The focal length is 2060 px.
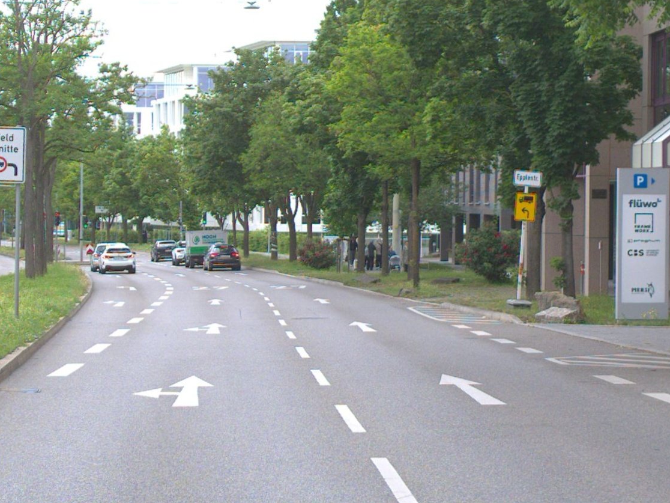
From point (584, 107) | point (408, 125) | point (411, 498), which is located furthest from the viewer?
point (408, 125)

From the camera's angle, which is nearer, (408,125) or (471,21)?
(471,21)

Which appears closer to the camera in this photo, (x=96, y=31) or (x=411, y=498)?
(x=411, y=498)

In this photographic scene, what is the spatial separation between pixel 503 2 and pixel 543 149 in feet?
18.2

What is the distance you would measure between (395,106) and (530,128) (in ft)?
39.0

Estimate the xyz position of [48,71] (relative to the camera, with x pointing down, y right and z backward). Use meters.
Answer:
(-6.13, -9.83, -70.22)

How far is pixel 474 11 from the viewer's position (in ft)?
170

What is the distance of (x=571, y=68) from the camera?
152 feet

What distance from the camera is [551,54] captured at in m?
46.6

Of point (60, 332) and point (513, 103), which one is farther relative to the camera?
point (513, 103)

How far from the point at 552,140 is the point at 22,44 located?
28.6m

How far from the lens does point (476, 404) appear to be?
68.2 ft

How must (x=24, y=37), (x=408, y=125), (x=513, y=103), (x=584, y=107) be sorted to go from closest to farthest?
(x=584, y=107) → (x=513, y=103) → (x=408, y=125) → (x=24, y=37)

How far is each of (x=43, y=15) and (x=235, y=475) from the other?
5750 centimetres

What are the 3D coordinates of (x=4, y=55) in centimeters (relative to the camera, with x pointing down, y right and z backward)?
(-673, -1144, -7093)

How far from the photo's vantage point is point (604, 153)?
1844 inches

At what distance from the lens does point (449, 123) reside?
177 feet

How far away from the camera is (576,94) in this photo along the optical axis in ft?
151

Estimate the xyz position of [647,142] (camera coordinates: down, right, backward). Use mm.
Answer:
(-2740, 7876, -52330)

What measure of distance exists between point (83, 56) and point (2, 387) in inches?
1957

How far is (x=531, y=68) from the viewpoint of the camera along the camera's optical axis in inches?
1852

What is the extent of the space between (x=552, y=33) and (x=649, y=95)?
25.2 feet

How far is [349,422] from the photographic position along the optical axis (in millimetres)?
18448
